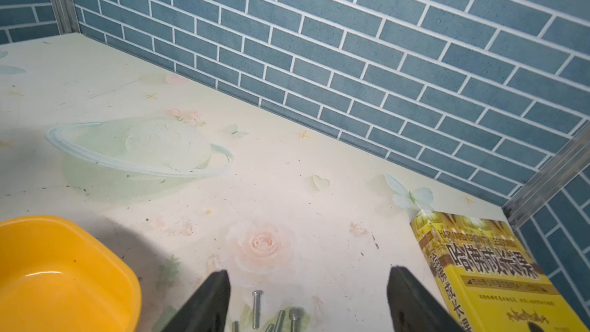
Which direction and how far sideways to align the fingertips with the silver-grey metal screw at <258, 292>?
left: 53 millimeters

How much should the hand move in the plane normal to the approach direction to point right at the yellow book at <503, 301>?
right: 262 millimeters and down: 232 millimeters

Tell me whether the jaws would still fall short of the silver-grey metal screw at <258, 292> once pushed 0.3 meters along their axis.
no

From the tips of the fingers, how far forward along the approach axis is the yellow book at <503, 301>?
138 millimeters

